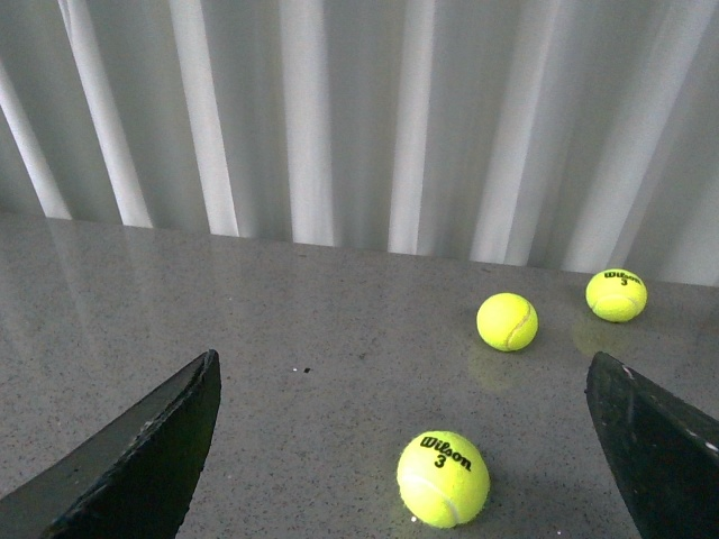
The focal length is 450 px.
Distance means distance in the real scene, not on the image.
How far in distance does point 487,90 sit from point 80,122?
0.611 metres

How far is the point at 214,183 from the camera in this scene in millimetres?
705

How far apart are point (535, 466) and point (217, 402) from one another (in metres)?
0.370

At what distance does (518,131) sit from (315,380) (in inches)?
16.22

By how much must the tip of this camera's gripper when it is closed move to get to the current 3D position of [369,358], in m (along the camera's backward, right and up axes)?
(-0.399, 0.002, -0.070)

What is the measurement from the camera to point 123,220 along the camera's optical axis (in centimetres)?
77.3

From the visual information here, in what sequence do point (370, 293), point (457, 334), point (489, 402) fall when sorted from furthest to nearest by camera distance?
point (370, 293) → point (457, 334) → point (489, 402)

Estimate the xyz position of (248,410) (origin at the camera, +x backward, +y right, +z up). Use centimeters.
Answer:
(-43.2, -10.6, -13.0)

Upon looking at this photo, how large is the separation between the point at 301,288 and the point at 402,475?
0.329 meters

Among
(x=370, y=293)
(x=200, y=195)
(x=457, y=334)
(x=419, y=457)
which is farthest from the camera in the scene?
(x=200, y=195)

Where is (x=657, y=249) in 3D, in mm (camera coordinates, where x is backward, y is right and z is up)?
(-658, 442, 39)

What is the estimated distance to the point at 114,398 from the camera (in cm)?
43.8

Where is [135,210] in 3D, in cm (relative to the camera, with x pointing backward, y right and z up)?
(-75.5, -37.9, 11.1)

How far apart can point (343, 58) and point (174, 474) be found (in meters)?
0.592

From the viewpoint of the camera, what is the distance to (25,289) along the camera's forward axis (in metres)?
0.593

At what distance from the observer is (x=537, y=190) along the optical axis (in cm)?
62.7

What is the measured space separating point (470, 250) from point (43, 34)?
69.1 cm

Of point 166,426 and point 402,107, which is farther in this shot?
point 402,107

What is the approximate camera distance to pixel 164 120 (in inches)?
26.58

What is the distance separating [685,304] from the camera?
62.3cm

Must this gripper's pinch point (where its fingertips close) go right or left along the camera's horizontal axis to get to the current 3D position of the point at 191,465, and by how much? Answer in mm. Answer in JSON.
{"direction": "left", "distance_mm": 41}

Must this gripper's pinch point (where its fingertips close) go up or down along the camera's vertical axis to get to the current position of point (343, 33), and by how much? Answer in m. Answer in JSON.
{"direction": "up", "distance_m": 0.329}

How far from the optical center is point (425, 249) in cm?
70.8

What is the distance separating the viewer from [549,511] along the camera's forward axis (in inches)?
13.99

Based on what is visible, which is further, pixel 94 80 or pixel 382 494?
pixel 94 80

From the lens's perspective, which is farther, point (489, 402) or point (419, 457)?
point (489, 402)

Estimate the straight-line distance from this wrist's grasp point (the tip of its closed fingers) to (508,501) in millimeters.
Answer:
324
